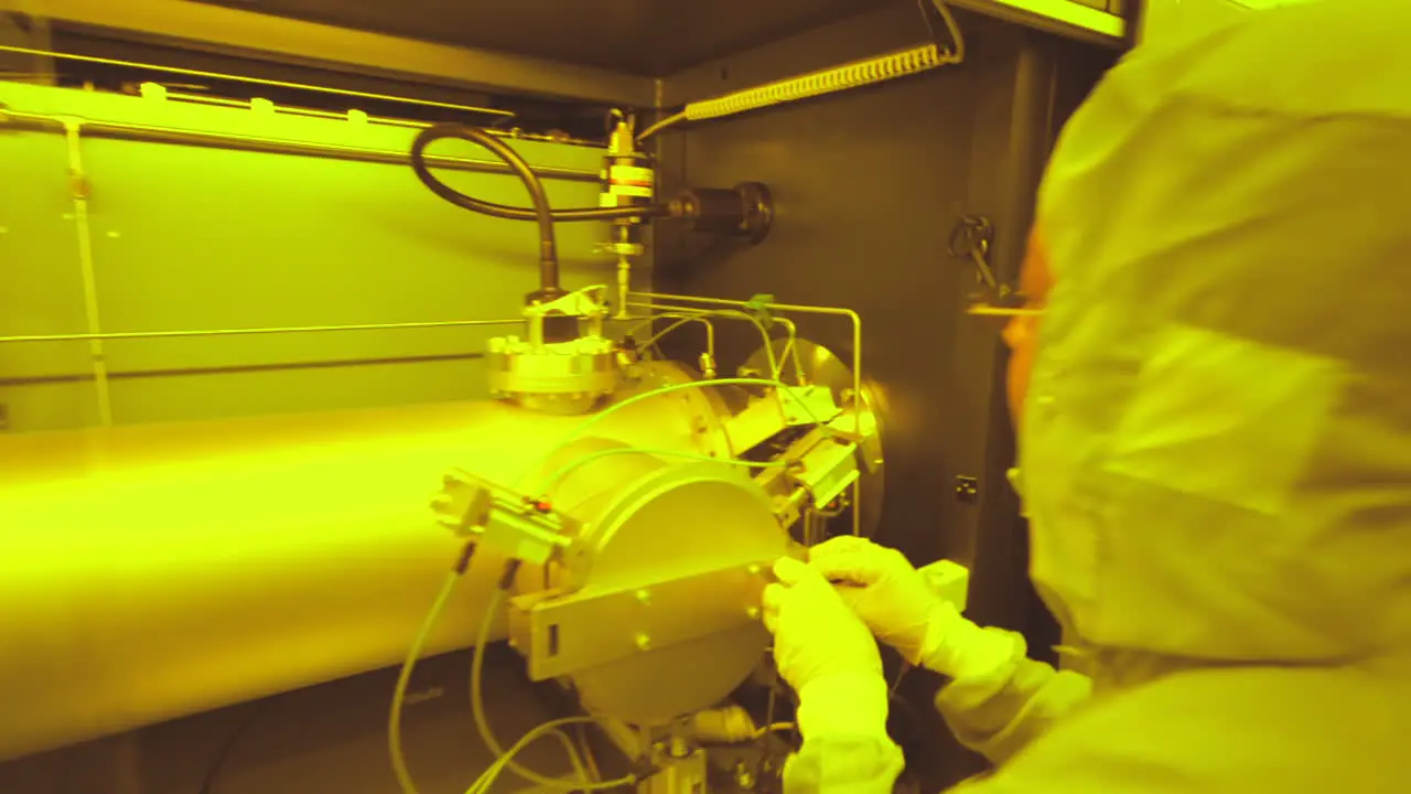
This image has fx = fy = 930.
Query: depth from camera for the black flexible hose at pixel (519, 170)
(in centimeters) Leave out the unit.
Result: 116.9
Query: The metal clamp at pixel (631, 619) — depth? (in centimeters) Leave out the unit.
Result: 81.4
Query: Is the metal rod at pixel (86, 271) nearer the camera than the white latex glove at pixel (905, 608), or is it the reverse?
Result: white latex glove
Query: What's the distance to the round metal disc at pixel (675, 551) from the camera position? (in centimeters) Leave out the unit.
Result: 84.4
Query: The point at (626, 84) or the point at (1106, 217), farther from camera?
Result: point at (626, 84)
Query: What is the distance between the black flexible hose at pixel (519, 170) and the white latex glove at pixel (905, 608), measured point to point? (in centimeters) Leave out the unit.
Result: 70.2
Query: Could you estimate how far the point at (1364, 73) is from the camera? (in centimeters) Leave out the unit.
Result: 48.3
